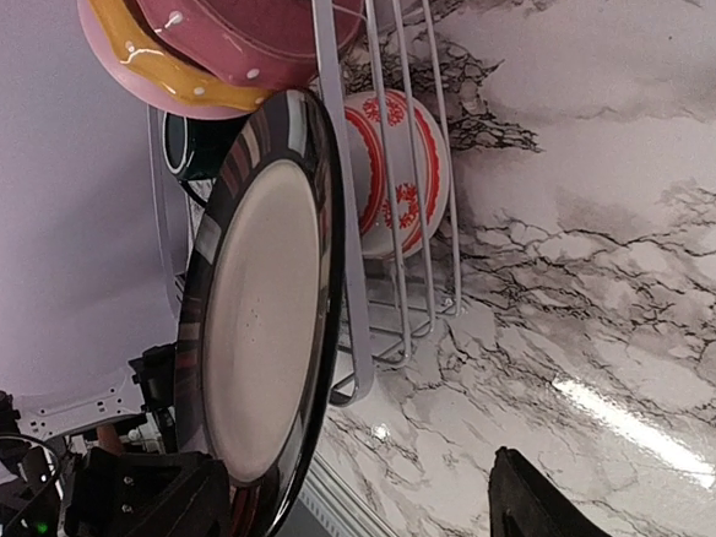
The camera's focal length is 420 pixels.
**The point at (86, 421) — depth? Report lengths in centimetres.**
Looks like 47.4 centimetres.

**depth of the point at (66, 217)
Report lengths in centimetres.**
Close to 57.6 centimetres.

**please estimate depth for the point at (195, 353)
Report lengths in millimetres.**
Looks like 253 millimetres.

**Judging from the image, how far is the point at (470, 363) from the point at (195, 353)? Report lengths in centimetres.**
Looks like 18.2 centimetres.

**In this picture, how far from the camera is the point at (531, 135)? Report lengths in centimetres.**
That's 21.3 centimetres.

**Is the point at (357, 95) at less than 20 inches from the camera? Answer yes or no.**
Yes

